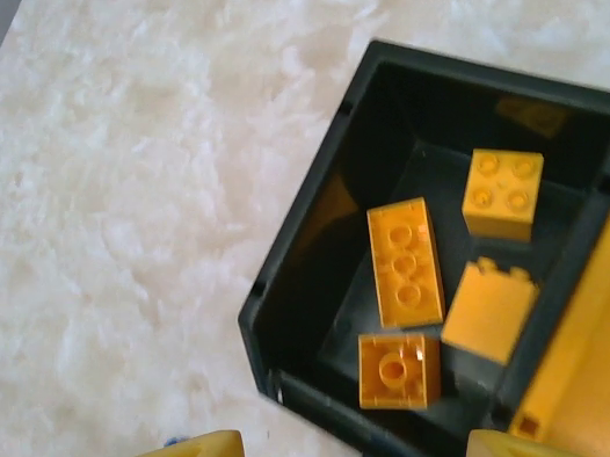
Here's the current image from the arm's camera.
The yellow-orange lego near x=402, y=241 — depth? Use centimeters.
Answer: 24.2 centimeters.
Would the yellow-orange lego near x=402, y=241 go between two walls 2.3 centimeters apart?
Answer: No.
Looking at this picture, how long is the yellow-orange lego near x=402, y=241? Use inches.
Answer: 2.6 inches.
